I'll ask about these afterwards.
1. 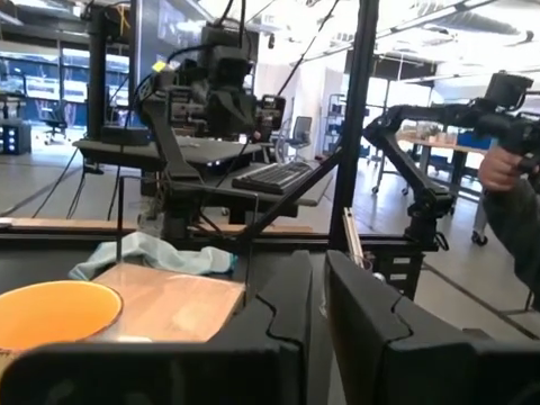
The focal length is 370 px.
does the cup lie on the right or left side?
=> left
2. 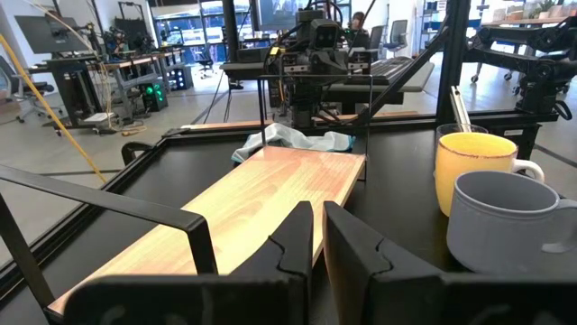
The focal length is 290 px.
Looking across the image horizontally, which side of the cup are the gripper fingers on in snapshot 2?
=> left
